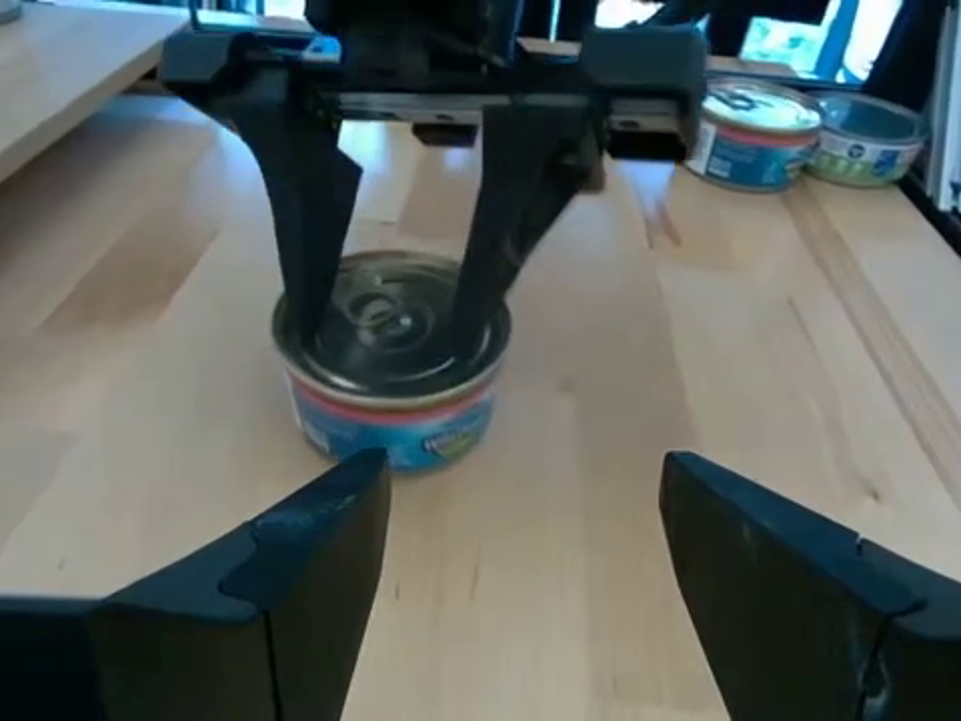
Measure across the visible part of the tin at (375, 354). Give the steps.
True size ~ 7.6 cm
Edges: (273, 333), (493, 380)
Apparent size = sqrt((493 - 273)**2 + (380 - 333)**2) = 225 px
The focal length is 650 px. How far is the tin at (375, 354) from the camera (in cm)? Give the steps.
Distance from the camera = focal length * true size / apparent size = 650 * 7.6 / 225 = 22.0 cm
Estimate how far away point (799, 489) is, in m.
0.240
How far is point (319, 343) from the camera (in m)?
0.218
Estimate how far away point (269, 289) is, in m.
0.307
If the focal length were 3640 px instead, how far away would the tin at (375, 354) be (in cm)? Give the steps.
Distance from the camera = focal length * true size / apparent size = 3640 * 7.6 / 225 = 123.0 cm
